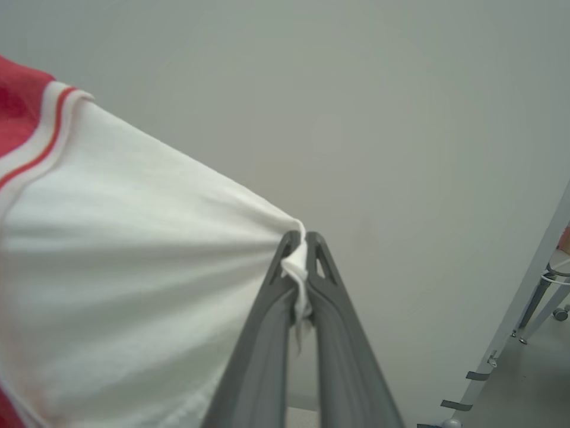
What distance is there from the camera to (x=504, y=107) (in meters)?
0.372

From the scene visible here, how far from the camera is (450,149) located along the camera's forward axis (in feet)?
1.330

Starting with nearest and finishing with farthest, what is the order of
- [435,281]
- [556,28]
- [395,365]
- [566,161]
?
[556,28] → [566,161] → [435,281] → [395,365]

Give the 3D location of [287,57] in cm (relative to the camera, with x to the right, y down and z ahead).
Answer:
(0.4, -22.5, 41.9)

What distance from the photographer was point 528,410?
100.5 centimetres

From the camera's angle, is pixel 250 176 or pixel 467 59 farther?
pixel 250 176

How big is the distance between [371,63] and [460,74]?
0.117 meters

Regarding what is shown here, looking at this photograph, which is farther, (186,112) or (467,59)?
(186,112)

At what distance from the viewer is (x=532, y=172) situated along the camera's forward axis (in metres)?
0.389

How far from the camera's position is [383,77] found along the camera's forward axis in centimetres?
39.6

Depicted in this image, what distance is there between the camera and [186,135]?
0.490m

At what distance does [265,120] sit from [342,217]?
198mm

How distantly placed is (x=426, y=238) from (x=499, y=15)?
1.015 feet

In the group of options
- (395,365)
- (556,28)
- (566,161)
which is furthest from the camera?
(395,365)

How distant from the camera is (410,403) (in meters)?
0.562

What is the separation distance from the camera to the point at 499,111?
0.375m

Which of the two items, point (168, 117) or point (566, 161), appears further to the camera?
point (168, 117)

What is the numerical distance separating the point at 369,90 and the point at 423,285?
1.058 feet

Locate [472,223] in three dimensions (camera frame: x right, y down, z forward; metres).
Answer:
(0.284, 0.015, 0.433)

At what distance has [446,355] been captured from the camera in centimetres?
51.2

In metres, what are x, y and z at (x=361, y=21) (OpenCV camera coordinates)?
(0.101, -0.255, 0.379)

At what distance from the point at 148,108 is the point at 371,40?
0.362 m

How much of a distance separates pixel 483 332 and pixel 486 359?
0.058 m
